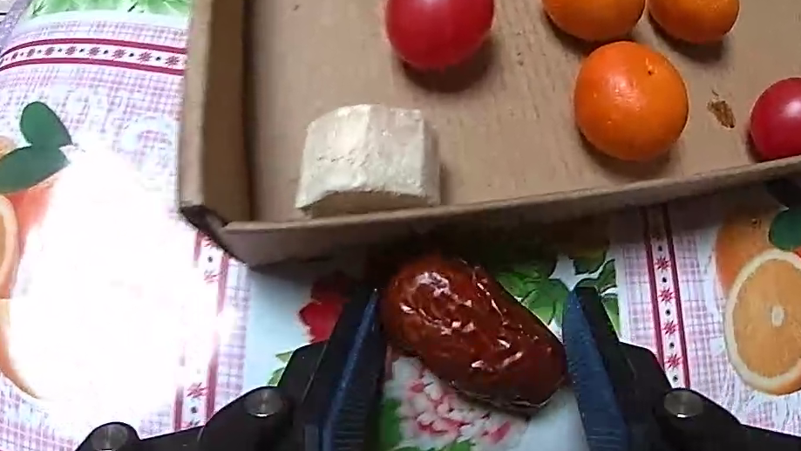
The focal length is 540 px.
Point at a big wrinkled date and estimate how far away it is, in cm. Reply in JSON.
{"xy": [476, 355], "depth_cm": 10.5}
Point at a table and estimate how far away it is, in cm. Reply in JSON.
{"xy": [105, 290], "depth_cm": 10.9}
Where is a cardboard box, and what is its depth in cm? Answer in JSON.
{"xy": [210, 2], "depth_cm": 10.9}
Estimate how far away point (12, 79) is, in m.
0.126
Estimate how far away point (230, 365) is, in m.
0.111
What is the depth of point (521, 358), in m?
0.106
